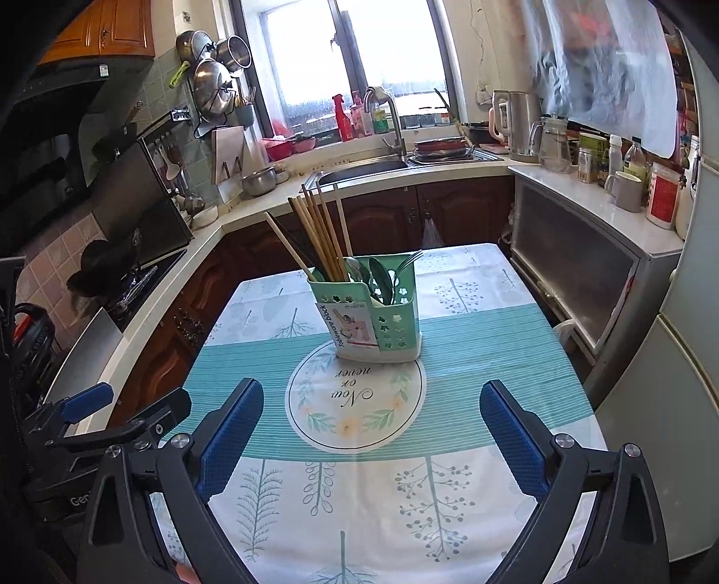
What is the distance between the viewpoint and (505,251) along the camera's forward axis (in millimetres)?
1047

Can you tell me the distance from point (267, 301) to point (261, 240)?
0.476 meters

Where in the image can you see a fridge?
[682,359]

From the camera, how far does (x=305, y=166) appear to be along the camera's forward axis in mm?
1341

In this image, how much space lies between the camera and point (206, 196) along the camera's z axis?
1.016m

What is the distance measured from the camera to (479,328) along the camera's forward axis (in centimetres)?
43.3

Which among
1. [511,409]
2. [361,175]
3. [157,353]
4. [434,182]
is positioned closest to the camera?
[511,409]

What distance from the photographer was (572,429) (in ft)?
0.853

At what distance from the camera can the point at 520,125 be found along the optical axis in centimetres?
78.8

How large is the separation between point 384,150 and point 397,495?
1.475 metres

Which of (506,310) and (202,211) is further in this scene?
(202,211)

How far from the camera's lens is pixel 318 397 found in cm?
38.9

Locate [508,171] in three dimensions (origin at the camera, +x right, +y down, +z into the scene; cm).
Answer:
(51.5, -50.5, 84.5)

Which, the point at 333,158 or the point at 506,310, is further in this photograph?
the point at 333,158

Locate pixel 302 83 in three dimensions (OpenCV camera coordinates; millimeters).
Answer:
(-402, -1328, 1203)

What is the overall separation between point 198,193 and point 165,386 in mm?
893

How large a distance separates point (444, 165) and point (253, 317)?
84.3 centimetres

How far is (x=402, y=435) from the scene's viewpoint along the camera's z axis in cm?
32.1
